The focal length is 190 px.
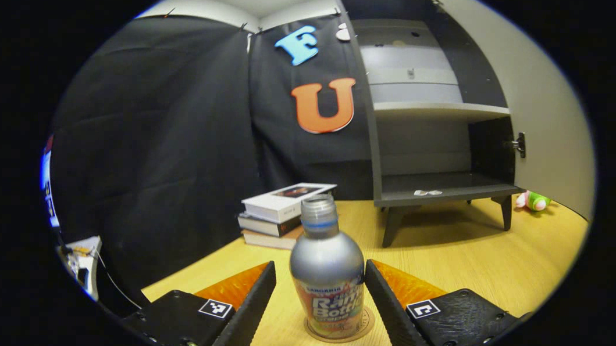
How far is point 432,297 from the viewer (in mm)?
63

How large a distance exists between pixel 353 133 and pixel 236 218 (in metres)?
0.669

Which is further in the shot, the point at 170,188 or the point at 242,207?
the point at 242,207

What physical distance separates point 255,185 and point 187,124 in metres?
0.458

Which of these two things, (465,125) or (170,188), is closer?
(465,125)

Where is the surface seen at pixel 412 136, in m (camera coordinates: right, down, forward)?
(0.312, -0.131, 0.492)

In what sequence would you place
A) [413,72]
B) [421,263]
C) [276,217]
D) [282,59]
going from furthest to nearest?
[282,59] → [413,72] → [276,217] → [421,263]

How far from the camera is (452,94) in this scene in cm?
44.0

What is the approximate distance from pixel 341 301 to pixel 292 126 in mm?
835

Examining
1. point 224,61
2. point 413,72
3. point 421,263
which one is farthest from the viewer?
point 224,61

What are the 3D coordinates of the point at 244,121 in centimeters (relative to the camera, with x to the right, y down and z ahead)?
(-31.5, -29.2, 85.1)

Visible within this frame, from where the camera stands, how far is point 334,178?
0.793 meters

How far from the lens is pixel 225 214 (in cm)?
74.7

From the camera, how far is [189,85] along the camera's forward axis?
614 mm

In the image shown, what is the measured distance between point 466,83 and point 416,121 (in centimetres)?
25.8

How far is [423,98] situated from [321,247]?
2.051ft

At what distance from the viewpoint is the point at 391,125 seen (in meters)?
0.507

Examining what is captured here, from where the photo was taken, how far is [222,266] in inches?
12.98

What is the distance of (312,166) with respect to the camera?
820mm

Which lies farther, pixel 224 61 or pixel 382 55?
pixel 224 61

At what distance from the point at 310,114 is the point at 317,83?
7.23 inches

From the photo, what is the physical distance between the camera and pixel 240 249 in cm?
41.8

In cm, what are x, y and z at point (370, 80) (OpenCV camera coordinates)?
(20.4, -36.5, 53.8)
